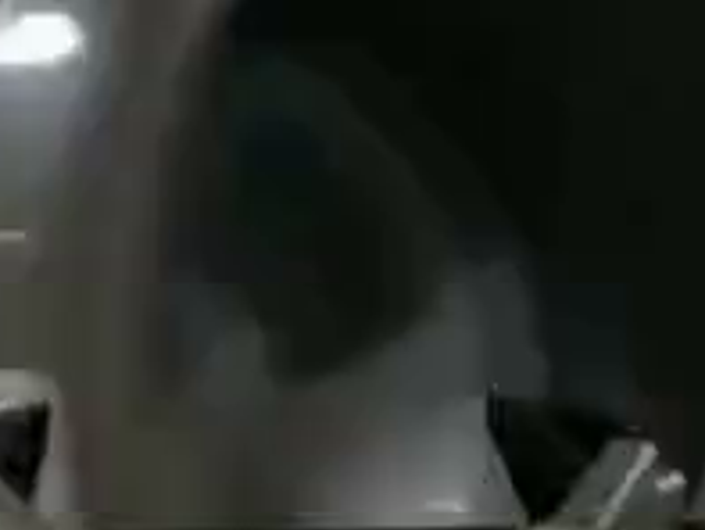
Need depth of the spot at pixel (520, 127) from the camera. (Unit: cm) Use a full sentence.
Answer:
From where the picture was taken, the spot at pixel (520, 127) is about 37.8 centimetres away.
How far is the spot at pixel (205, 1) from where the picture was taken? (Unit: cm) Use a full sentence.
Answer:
From where the picture was taken, the spot at pixel (205, 1) is about 30.5 centimetres away.
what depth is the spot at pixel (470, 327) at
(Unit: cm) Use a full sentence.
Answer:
As far as I can tell, the spot at pixel (470, 327) is 38.7 centimetres from the camera.
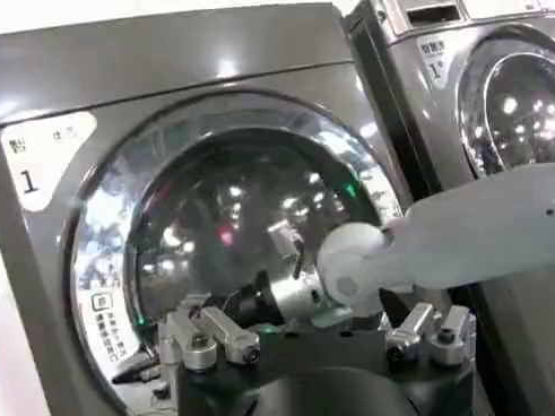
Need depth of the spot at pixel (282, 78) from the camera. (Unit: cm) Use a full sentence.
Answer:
From where the picture was taken, the spot at pixel (282, 78) is about 69.2 centimetres away.
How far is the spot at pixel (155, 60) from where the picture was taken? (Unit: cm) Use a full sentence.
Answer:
From where the picture was taken, the spot at pixel (155, 60) is about 62.2 centimetres away.
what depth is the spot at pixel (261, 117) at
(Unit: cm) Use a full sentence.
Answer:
As far as I can tell, the spot at pixel (261, 117) is 62.9 centimetres from the camera.
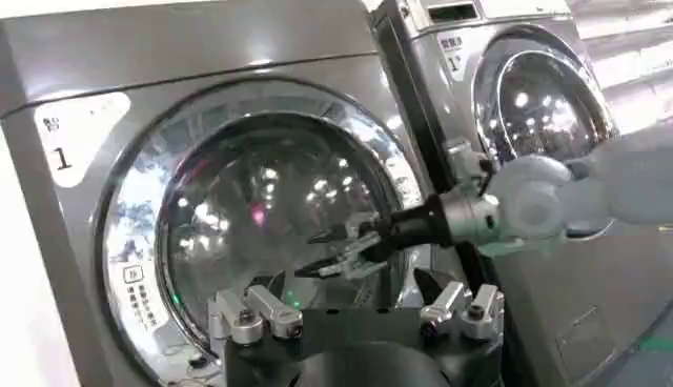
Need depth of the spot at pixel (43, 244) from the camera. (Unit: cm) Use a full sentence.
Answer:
From where the picture was taken, the spot at pixel (43, 244) is about 48.6 centimetres away.
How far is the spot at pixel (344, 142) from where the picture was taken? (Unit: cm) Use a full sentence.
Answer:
From where the picture was taken, the spot at pixel (344, 142) is about 65.2 centimetres away.
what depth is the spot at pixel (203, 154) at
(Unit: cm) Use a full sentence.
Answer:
As far as I can tell, the spot at pixel (203, 154) is 54.5 centimetres from the camera.
